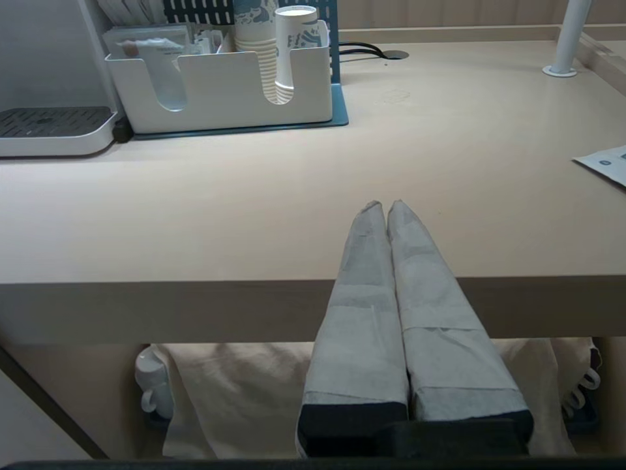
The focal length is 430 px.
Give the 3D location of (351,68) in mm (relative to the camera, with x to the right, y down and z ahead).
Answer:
(71, -304, 772)

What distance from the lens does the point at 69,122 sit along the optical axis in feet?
1.939

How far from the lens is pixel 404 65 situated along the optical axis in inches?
30.29

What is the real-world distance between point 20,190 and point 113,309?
0.222 meters

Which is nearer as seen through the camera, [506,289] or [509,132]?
[506,289]

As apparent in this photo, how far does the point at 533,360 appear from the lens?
24.24 inches

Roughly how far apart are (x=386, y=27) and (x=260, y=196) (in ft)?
1.951

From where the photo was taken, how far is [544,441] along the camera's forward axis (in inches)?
25.25

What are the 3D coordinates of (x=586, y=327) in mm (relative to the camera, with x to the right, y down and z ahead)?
(268, 90, 391)

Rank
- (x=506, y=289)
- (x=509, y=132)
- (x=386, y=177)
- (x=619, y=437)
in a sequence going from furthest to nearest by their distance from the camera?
1. (x=619, y=437)
2. (x=509, y=132)
3. (x=386, y=177)
4. (x=506, y=289)

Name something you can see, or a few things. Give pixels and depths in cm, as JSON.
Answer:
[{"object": "table", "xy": [258, 215], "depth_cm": 44.5}]

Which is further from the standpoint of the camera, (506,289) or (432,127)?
(432,127)

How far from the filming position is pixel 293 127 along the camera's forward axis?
594 millimetres

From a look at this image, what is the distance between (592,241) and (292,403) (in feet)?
1.714

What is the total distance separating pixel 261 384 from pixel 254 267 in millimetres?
386

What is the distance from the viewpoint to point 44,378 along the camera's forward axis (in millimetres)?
539

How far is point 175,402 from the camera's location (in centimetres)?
71.1

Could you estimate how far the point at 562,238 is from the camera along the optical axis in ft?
1.248
